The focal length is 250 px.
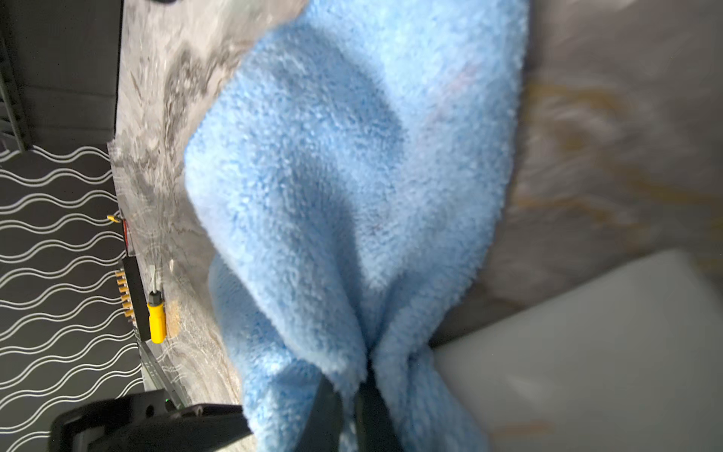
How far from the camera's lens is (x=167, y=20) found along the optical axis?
0.199m

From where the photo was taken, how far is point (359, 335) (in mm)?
86

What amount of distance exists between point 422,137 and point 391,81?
0.018 m

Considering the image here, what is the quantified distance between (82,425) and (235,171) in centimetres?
14.2

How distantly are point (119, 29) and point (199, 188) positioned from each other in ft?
1.176

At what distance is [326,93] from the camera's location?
0.075 m

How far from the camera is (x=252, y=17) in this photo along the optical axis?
129 mm

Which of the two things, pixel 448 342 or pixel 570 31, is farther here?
pixel 448 342

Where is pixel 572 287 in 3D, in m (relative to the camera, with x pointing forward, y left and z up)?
(0.065, -0.057, -0.016)

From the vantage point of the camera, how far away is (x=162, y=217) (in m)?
0.302

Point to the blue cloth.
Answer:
[343, 176]

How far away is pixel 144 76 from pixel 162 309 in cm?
28.6

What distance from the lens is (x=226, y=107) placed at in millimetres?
77

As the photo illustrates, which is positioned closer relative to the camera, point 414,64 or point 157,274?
point 414,64

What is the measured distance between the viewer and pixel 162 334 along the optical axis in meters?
0.377

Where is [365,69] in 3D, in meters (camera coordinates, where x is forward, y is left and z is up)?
(0.076, -0.004, 0.043)

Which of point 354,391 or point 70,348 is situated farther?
point 70,348

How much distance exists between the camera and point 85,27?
0.281m
